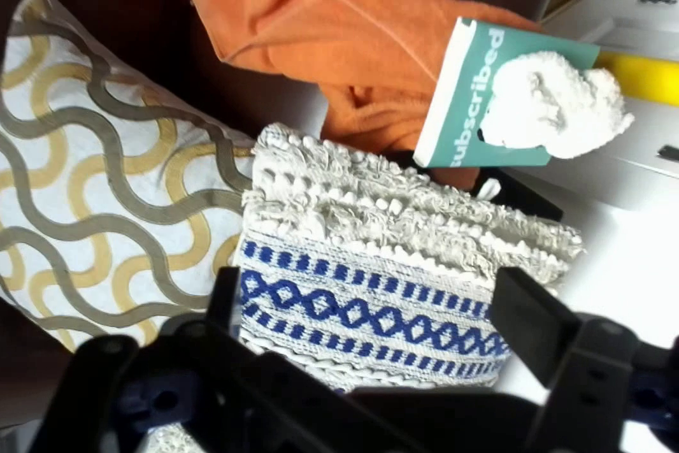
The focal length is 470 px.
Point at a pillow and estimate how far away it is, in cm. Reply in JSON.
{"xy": [102, 231], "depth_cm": 54.9}
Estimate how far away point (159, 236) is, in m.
0.541
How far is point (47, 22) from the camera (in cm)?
57.2
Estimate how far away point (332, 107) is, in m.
0.544
